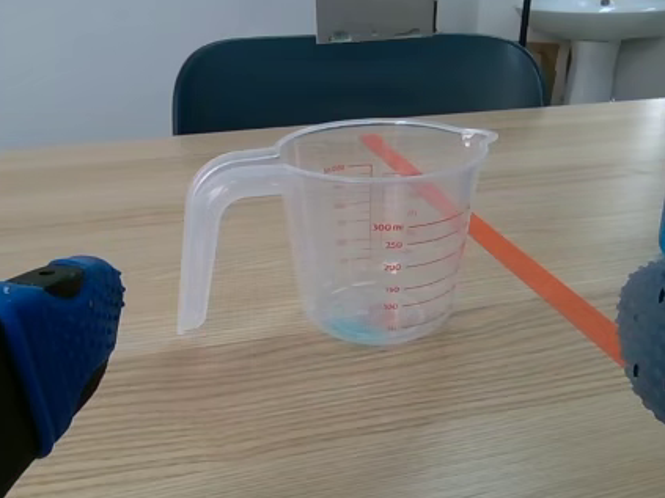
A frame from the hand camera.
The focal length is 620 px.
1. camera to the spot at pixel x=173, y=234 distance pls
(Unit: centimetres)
41.1 cm
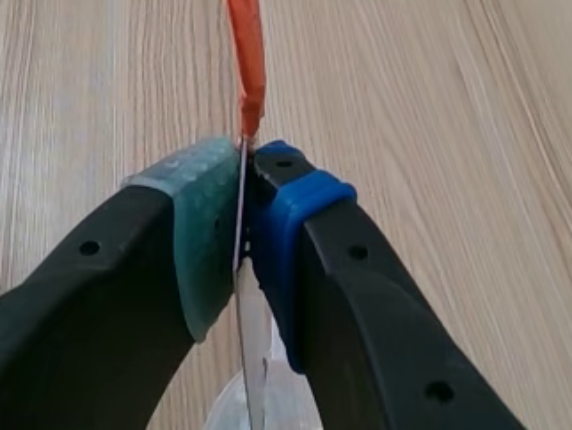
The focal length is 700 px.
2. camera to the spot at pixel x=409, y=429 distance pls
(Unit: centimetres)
6.4 cm
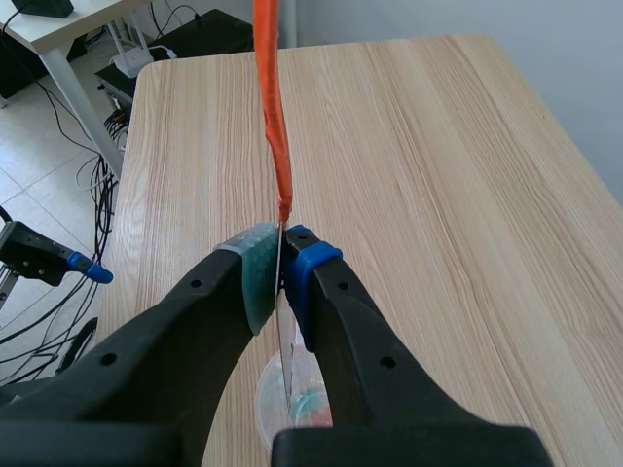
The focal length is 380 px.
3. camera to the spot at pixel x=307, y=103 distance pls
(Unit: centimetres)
55.9 cm
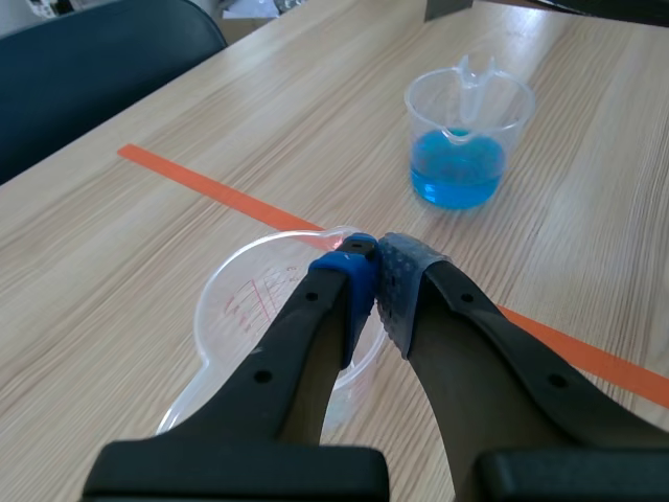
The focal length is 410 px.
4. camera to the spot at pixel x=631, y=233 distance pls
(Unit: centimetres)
32.8 cm
